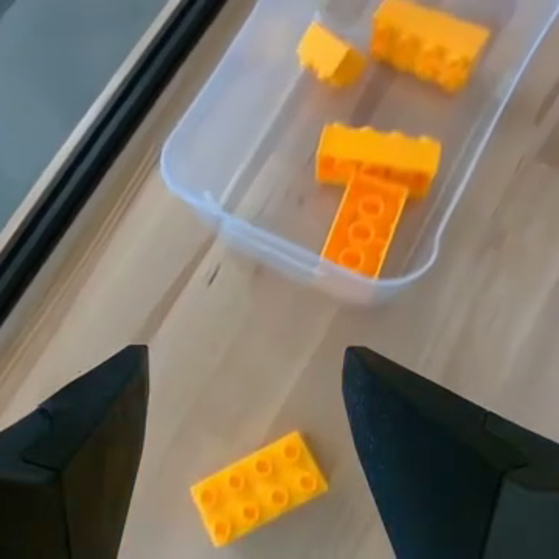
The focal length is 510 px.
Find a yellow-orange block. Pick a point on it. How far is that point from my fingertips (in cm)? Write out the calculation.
Where the fingertips would meet: at (255, 372), depth ≈ 11.0 cm
Yellow-orange block: at (258, 485), depth ≈ 25.6 cm
Forward = object depth - fingertip depth = 25.6 - 11.0 = 14.6 cm
Right of the fingertips ≈ 1.5 cm
Down from the fingertips ≈ 8.3 cm
Total distance = √(forward² + right² + down²) = √(14.6² + 1.5² + 8.3²) = 16.9 cm
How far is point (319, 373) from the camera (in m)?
0.284
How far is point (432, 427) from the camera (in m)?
0.075
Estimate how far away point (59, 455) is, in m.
0.060
